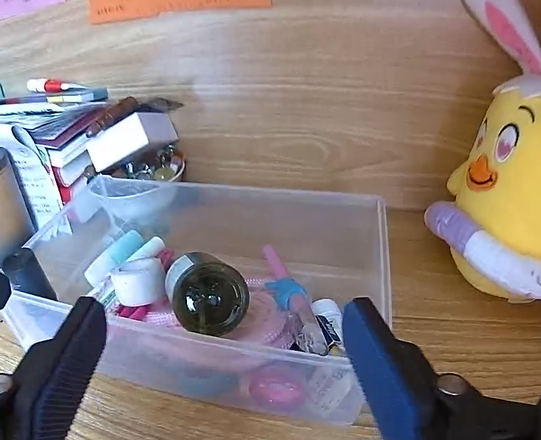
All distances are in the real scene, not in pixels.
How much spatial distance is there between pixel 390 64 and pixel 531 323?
266 mm

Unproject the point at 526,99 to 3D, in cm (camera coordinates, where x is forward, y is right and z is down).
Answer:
(24.2, 19.5, -8.6)

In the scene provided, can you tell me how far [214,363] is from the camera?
0.207m

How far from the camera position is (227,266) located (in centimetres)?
20.5

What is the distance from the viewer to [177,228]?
364 millimetres

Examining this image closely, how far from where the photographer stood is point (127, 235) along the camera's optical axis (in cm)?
36.0

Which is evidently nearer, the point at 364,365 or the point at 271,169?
the point at 364,365

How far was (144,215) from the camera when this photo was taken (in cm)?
36.6

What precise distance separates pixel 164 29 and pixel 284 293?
0.988 ft

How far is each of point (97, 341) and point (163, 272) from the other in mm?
179

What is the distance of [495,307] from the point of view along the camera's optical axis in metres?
0.295

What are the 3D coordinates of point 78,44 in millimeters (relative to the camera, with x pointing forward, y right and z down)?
(396, -224, -209)

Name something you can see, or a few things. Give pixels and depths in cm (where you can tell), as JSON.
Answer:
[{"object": "pink pen", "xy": [274, 261]}, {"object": "dark green bottle", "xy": [207, 293], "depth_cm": 20.2}, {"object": "yellow chick plush", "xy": [535, 190], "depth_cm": 22.8}, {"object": "white tape roll", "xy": [137, 280], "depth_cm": 25.5}, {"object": "clear plastic bin", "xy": [381, 241]}]

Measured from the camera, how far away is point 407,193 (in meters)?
0.414

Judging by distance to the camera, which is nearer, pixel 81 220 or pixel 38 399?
pixel 38 399

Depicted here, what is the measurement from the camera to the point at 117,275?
256 mm

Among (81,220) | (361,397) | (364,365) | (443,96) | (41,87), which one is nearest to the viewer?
(364,365)

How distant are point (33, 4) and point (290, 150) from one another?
366 millimetres
